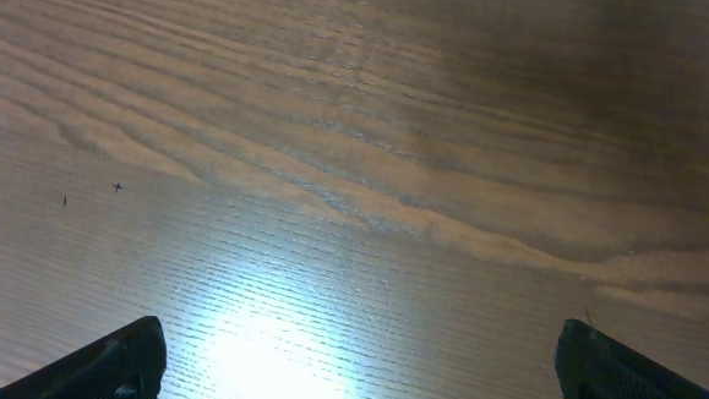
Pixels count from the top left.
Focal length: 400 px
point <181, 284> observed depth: 255 mm
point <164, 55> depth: 250 mm
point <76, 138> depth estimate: 258 mm
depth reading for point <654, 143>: 222 mm
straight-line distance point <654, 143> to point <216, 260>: 269 mm
